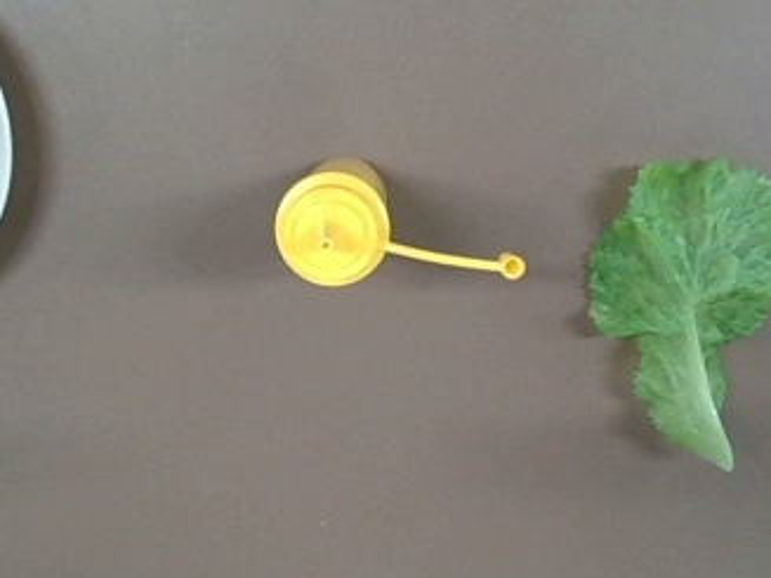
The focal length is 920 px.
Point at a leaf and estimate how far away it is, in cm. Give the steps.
Pixel: (703, 248)
Edge pixels: (646, 400), (730, 166)
Span in pixels = √((730 - 646)² + (400 - 166)²) = 249 px
Physical span ≈ 13.7 cm
Depth = focal length × physical span / span in pixels = 920 × 13.7 / 249 = 50.6 cm
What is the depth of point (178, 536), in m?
0.569
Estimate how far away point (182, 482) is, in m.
0.560
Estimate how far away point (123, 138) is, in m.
0.507
